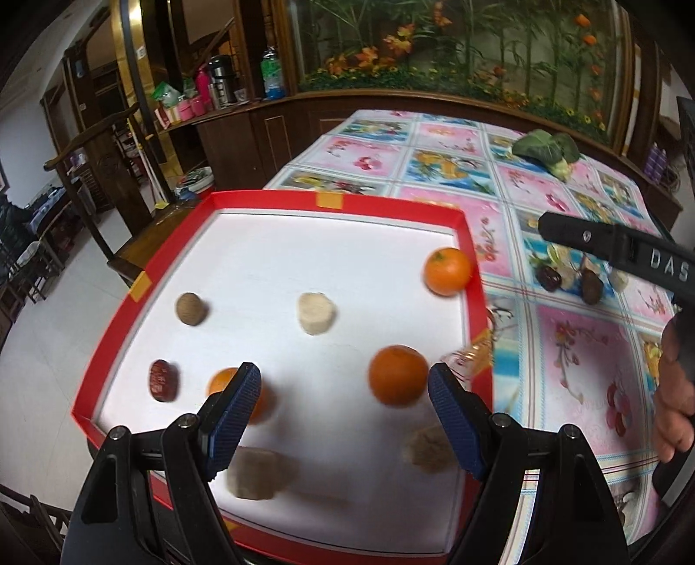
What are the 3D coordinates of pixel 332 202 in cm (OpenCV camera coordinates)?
(-1.2, -8.6, 24.2)

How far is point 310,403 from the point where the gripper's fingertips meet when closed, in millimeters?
36

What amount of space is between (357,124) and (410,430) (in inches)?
21.68

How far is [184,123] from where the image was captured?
118.1 centimetres

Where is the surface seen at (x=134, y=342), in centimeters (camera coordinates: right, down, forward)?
(-17.3, 4.0, 16.8)

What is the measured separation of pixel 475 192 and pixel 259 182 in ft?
4.634

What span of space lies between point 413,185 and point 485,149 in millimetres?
247

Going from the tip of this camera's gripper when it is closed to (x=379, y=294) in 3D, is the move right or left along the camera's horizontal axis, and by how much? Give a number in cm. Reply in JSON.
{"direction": "right", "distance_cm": 2.5}

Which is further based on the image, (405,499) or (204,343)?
(204,343)

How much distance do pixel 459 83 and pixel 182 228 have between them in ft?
4.449

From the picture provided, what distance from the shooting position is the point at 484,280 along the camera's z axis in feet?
0.668

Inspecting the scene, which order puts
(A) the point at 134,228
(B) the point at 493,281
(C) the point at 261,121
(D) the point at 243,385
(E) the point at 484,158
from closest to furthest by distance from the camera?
(D) the point at 243,385, (B) the point at 493,281, (E) the point at 484,158, (A) the point at 134,228, (C) the point at 261,121

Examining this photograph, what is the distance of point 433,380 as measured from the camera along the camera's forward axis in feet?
0.347

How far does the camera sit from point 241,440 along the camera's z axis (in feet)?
0.421

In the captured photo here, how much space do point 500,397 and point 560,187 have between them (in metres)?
0.401

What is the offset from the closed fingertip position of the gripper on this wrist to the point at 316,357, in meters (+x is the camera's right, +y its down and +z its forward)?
(-0.017, 0.004, 0.031)

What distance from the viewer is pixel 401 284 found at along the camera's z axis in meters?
0.198

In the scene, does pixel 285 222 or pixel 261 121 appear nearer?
pixel 285 222

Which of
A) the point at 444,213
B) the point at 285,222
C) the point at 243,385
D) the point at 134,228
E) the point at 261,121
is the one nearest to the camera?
the point at 243,385

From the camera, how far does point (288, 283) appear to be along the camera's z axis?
0.202m

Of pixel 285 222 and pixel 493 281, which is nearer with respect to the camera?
pixel 493 281

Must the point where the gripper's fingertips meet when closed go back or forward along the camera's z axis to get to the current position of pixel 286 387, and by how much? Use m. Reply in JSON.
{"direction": "forward", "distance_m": 0.019}

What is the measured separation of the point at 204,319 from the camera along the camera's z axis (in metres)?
0.181

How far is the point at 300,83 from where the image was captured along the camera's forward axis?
108.4 cm

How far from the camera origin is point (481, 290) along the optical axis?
0.521 ft

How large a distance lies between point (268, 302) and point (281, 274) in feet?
0.090

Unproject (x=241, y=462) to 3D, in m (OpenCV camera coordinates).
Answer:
(-0.049, 0.079, 0.102)
